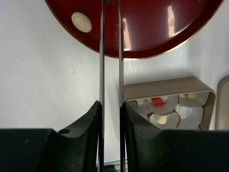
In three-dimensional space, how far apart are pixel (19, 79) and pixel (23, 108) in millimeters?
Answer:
Close to 77mm.
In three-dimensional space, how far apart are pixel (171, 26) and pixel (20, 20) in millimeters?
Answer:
Close to 274mm.
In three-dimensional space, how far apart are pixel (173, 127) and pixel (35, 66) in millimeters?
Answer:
Close to 339mm.
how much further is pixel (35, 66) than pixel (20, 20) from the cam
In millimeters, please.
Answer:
Pixel (35, 66) is 40mm farther back.
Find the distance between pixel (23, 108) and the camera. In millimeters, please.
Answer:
Roughly 338mm from the viewpoint.
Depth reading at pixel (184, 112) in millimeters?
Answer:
Somewhere near 347mm.
